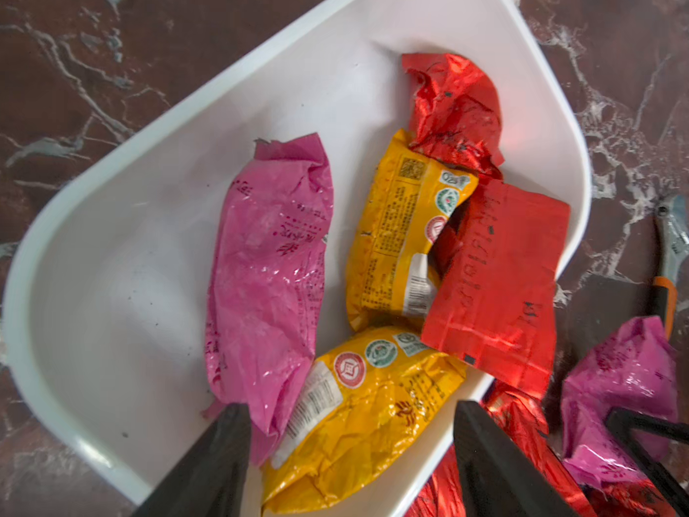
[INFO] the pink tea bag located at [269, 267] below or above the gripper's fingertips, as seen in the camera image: above
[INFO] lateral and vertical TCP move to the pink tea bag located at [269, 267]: 1.3 inches to the left; 0.5 inches up
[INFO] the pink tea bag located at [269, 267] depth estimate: 5.3 inches
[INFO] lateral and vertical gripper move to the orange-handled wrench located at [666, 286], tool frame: 11.6 inches to the right; 3.8 inches down
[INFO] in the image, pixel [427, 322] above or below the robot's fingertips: above
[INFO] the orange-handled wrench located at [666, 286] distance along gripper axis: 7.5 inches
